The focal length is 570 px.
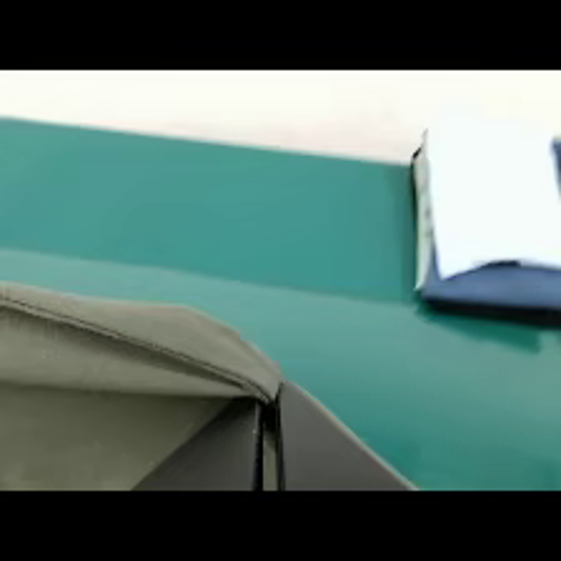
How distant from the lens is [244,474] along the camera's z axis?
109 millimetres
